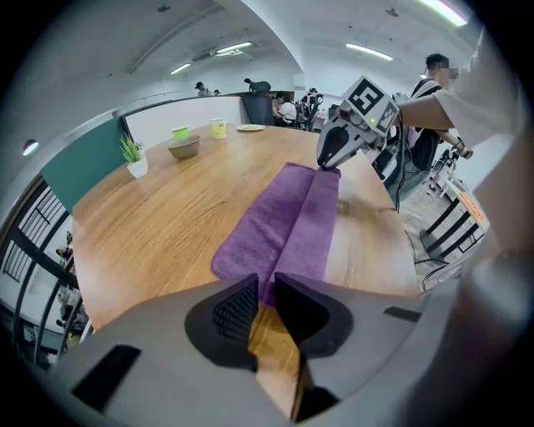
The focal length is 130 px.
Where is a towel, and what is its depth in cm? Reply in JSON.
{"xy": [303, 192], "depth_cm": 23.1}
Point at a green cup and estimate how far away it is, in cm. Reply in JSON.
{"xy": [178, 133], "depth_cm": 37.7}
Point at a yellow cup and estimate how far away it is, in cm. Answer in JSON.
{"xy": [218, 123], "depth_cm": 43.4}
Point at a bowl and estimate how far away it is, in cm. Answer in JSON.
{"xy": [182, 148], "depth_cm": 30.1}
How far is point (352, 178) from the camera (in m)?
0.288
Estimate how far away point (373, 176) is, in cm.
31.4
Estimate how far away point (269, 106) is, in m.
1.277
